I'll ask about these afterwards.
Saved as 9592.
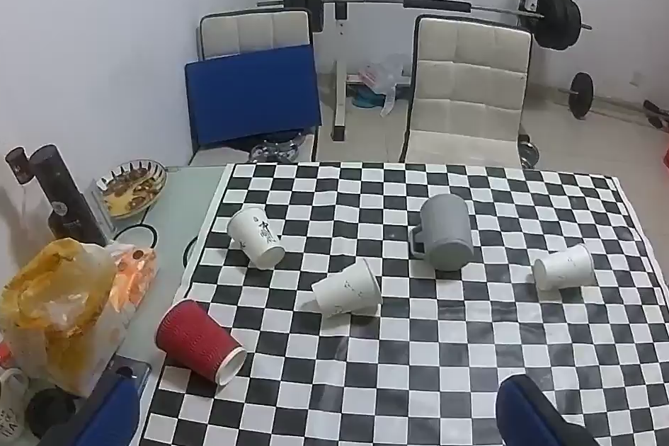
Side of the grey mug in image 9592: right.
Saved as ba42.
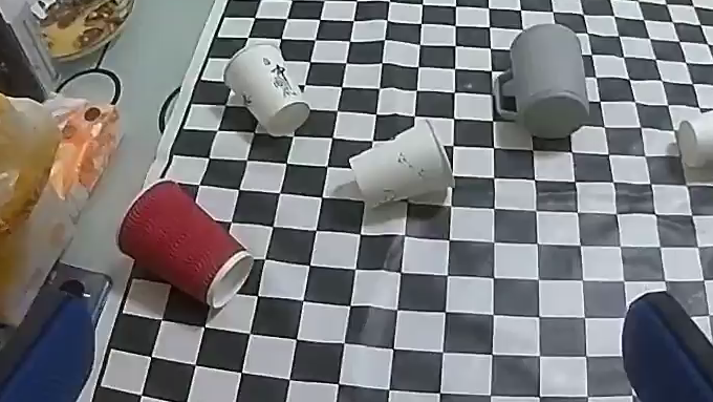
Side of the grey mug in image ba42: right.
